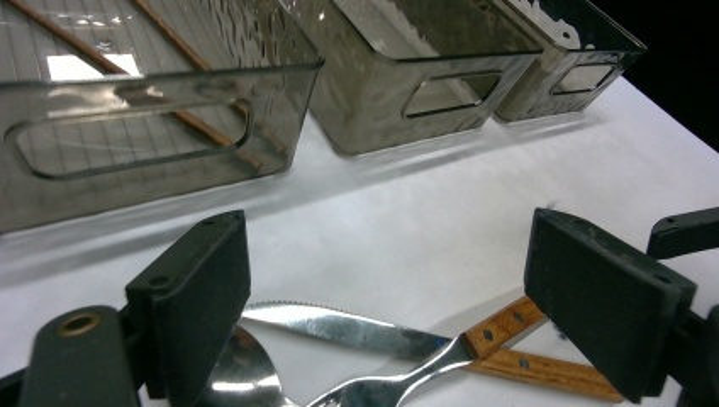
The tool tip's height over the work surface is eight centimetres.
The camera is seventeen centimetres above the work surface.
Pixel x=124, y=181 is two centimetres above the work surface.
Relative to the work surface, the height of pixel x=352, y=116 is three centimetres.
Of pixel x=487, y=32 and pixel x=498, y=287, pixel x=487, y=32 is higher.
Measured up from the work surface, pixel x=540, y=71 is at six centimetres.
